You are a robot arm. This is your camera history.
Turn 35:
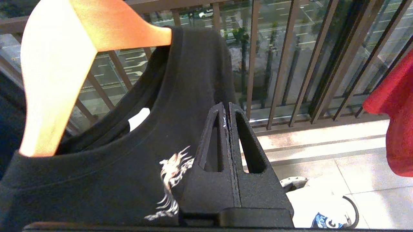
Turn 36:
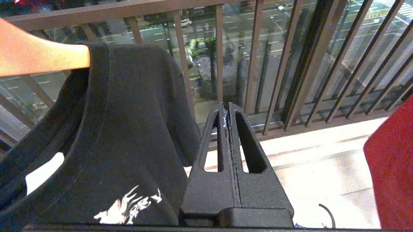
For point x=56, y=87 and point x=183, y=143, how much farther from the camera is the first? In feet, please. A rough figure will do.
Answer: 1 foot
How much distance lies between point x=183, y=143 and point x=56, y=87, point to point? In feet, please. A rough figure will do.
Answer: 2 feet
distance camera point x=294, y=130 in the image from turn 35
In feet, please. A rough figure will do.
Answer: 4 feet
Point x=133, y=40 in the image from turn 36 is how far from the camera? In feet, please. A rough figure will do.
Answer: 2 feet
